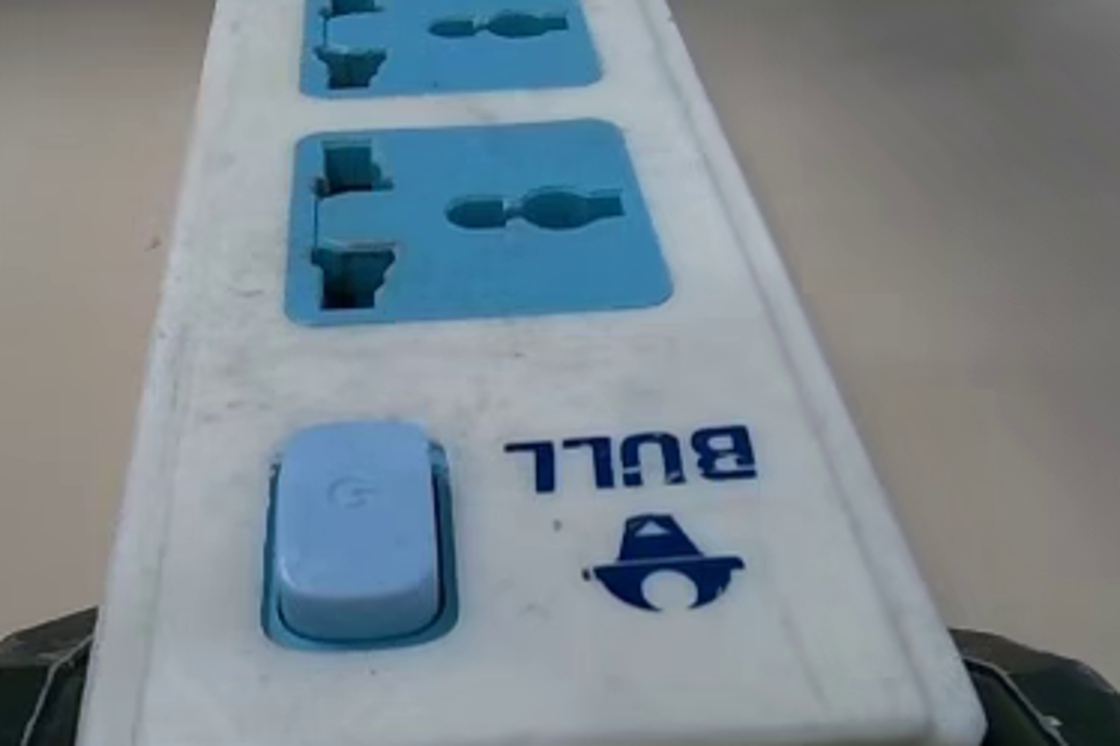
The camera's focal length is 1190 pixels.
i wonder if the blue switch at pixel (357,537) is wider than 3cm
no
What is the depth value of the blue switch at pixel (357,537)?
0.075m
